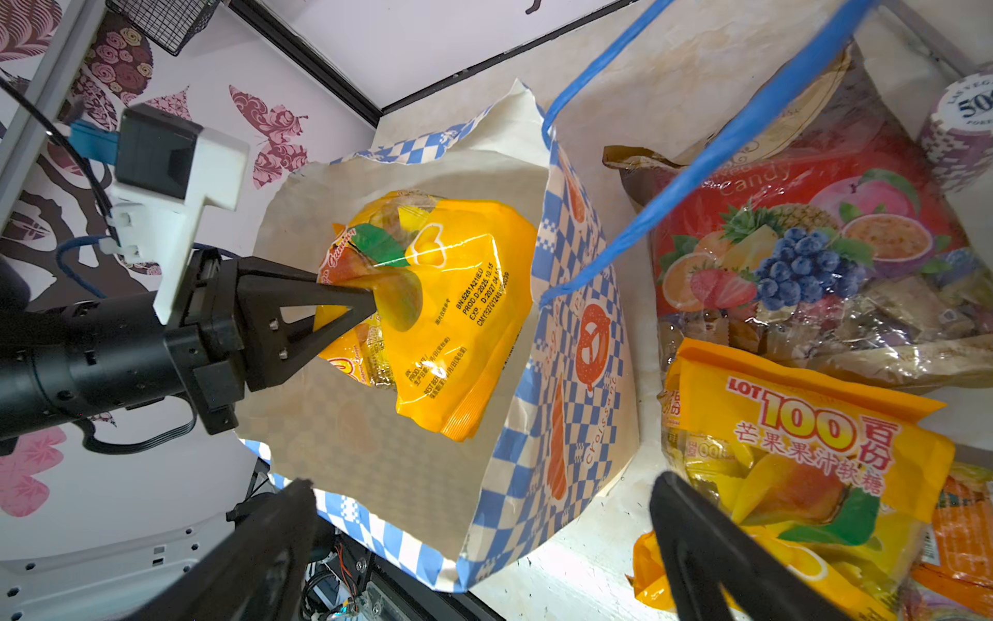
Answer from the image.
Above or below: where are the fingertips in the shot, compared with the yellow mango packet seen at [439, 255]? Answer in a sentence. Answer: The fingertips appear below the yellow mango packet seen at [439, 255] in the shot.
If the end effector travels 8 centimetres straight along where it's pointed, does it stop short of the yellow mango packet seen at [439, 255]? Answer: Yep.
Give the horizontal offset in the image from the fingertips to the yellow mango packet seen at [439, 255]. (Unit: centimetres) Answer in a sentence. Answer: The left/right gap between the gripper fingers and the yellow mango packet seen at [439, 255] measures 2.2 centimetres left.
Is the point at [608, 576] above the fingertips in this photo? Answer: Nope.
